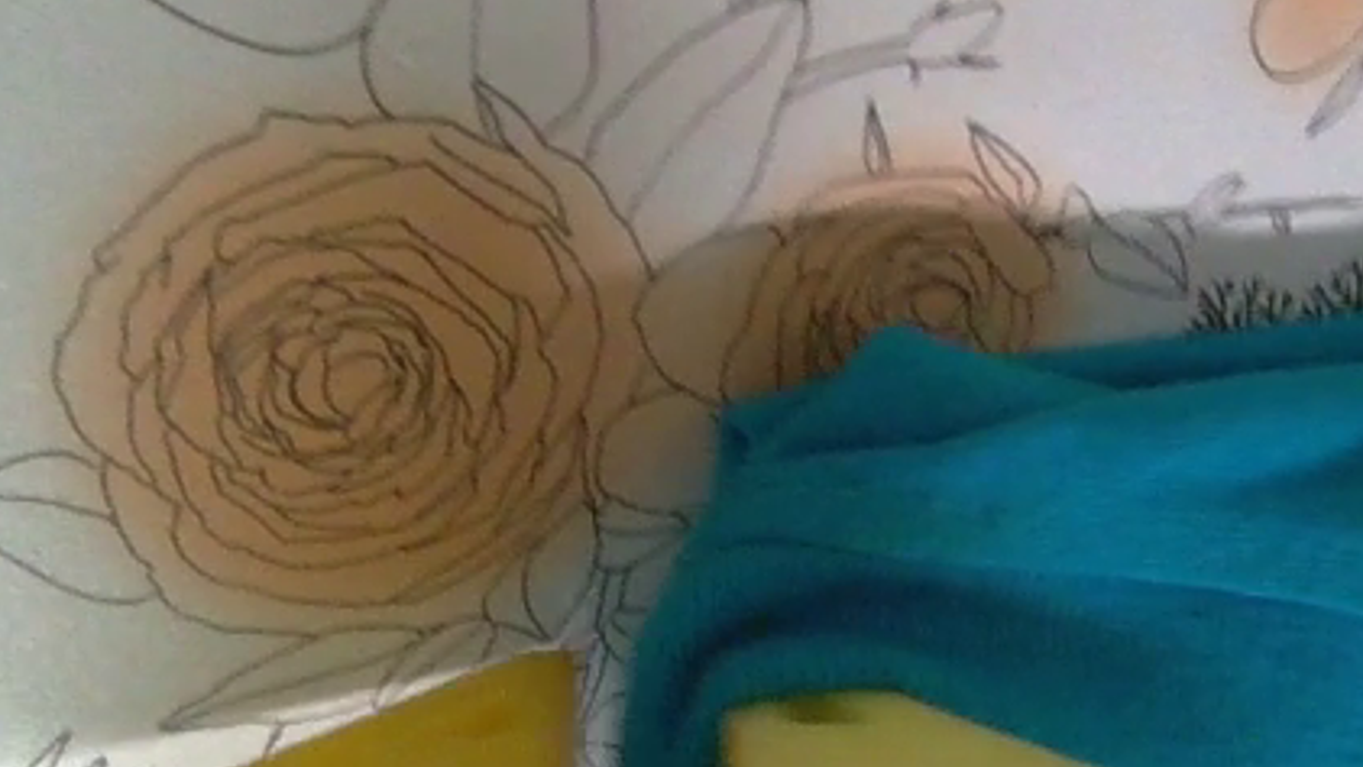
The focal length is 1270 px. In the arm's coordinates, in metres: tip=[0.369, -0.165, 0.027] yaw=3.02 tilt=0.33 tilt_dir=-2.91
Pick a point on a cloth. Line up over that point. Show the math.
Cloth: at (1299, 574)
Going straight down, the gripper lands at: (641, 701)
Gap right in the image ≈ 0.052 m
Gap up in the image ≈ 0.005 m
Image right, in the arm's axes = (cos(yaw), sin(yaw)) = (cos(3.02), sin(3.02)) = (-0.993, 0.121)
Image up, in the arm's axes = (-sin(yaw), cos(yaw)) = (-0.121, -0.993)
Move = gap right × image right + gap up × image up = 0.052 × (-0.993, 0.121) + 0.005 × (-0.121, -0.993) = (-0.052, 0.001) m
New position = tip + move = (0.369, -0.165) + (-0.052, 0.001) = (0.317, -0.164) m
Length of the move = √((-0.052)² + 0.001²) = 0.052 m
Already lined up (within 0.02 m)? 0.052 ≥ 0.02, so no
